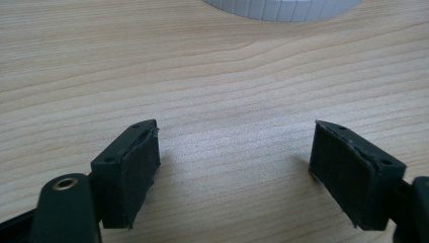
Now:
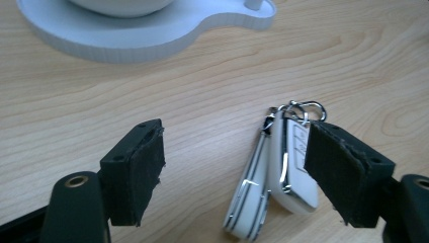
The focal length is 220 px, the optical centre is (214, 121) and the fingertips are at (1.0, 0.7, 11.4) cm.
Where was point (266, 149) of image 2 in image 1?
out of view
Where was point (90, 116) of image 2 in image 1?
[248, 78]
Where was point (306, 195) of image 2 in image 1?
out of view
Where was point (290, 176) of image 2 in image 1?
out of view
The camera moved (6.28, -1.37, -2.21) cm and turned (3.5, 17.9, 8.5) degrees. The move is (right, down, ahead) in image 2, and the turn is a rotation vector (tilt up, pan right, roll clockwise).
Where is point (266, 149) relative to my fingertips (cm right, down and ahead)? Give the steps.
In image 1: out of view, so can't triangulate
Depth by eye ~ 14.7 cm
Right of the camera = (x - centre x) * depth / focal length = (266 - 214) * 14.7 / 220 = 3.5 cm
Down from the camera = (y - centre y) * depth / focal length = (149 - 121) * 14.7 / 220 = 1.9 cm
Offset = (right, down, depth) - fingertips = (3.5, 1.9, 14.7) - (1.0, 0.7, 11.4) = (2.5, 1.2, 3.3) cm
Between the fingers? no
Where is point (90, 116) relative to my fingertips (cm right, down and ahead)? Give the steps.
In image 1: (248, 78)
Lens distortion: small
Corrected for the turn = (248, 78) rotated by (-3.5, -17.9, -8.5) degrees = (173, 92)
Shift in x = 173 - 90 = 83 px
Pixels from centre = 173 - 214 = -41 px
Depth = (focal length * move right - pixels from centre * move ahead) / shift = (220 * 6.28 - (-41) * (-2.21)) / 83 = (1381.6 - 90.61) / 83 = 1290.99 / 83 = 15.6 cm
Right of the camera = (x - centre x) * depth / focal length = (90 - 214) * 15.6 / 220 = -8.8 cm
Down from the camera = (y - centre y) * depth / focal length = (116 - 121) * 15.6 / 220 = -0.4 cm
Offset = (right, down, depth) - fingertips = (-8.8, -0.4, 15.6) - (1.0, 0.7, 11.4) = (-9.8, -1.1, 4.2) cm
Between the fingers? no
